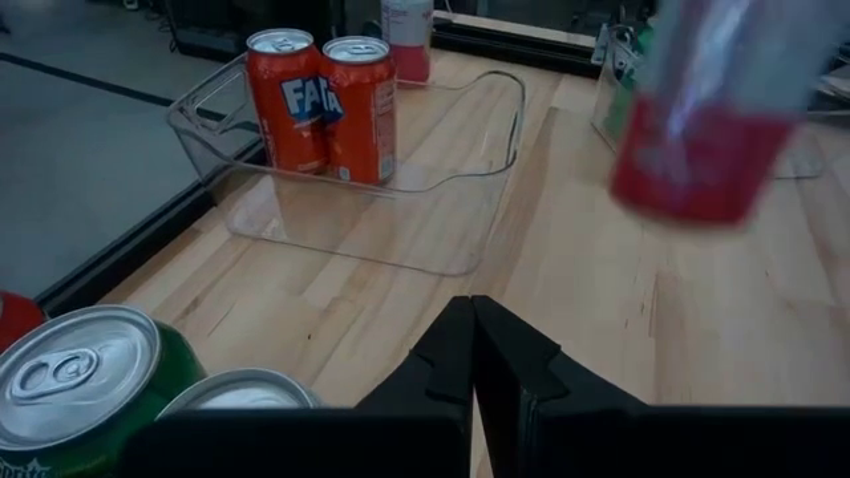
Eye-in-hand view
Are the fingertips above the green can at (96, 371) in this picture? yes
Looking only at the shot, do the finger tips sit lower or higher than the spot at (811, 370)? higher
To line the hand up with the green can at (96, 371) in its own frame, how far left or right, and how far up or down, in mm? left by 123, down by 35
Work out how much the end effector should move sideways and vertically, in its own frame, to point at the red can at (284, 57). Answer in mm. left by 125, up by 78
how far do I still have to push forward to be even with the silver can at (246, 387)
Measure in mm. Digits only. 23
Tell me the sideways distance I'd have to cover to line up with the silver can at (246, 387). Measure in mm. left by 72
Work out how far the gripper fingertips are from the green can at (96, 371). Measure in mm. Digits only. 130
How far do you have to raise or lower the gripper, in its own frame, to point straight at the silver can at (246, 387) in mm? down by 40
